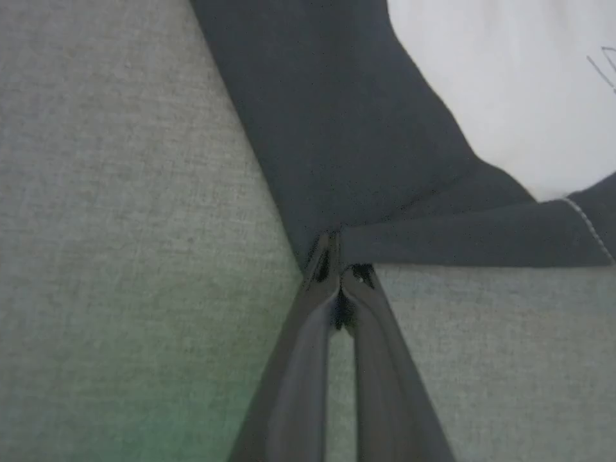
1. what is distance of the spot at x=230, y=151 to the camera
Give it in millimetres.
I'd say 128 millimetres.
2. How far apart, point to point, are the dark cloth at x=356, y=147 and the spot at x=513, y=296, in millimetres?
Straight line: 91 millimetres.
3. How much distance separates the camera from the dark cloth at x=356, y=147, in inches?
Around 5.4 inches.
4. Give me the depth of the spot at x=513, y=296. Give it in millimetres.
Somewhere near 124 millimetres.
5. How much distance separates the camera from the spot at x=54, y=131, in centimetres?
Estimated at 12.0 centimetres.
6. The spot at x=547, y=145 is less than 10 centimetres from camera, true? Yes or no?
no
